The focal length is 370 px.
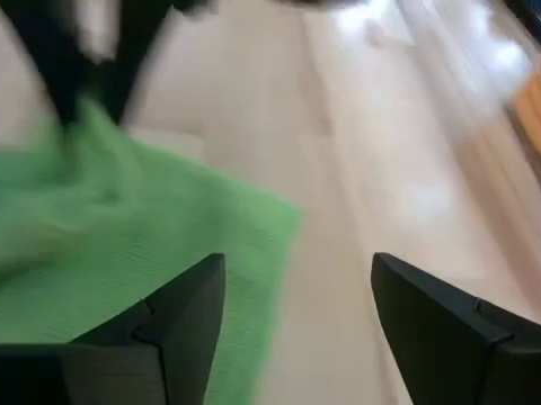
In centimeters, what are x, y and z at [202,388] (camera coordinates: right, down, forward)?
(-1.5, 4.2, 8.3)

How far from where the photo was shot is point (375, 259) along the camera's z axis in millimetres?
106

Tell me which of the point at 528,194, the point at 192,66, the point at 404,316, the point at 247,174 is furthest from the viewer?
the point at 528,194

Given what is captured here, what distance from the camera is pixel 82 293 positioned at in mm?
141

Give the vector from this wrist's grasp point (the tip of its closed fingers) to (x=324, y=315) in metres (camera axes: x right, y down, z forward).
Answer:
(0.016, 0.039, 0.077)

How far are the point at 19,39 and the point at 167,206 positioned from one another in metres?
0.084

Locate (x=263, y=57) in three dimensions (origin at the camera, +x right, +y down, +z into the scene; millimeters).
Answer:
(-6, -117, 295)

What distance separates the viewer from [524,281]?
0.806 ft

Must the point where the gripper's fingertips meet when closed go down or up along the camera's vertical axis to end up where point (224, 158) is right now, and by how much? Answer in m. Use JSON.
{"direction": "up", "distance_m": 0.046}

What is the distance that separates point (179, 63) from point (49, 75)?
0.145 m

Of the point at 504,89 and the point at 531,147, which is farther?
the point at 504,89

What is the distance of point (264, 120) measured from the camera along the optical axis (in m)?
0.254

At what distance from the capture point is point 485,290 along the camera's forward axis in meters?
0.230

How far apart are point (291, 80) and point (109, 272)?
20.7 centimetres

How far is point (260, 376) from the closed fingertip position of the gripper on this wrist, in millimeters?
78

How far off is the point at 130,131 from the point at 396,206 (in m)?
0.176

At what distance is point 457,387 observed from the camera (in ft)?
0.222

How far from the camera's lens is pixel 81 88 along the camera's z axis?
0.132 m

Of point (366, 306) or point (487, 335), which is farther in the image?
point (366, 306)

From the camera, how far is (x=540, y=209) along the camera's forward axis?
29.9 cm

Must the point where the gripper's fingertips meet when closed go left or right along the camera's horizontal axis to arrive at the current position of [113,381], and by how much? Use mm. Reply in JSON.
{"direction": "left", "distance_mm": 30}

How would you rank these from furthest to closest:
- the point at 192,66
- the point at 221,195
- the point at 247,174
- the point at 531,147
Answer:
1. the point at 531,147
2. the point at 192,66
3. the point at 247,174
4. the point at 221,195

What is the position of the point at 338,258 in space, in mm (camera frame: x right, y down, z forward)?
(39, 32, 208)

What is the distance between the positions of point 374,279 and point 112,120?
0.365 ft

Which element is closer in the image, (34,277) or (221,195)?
(34,277)

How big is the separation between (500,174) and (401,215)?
5.15 inches

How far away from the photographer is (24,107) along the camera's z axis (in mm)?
200
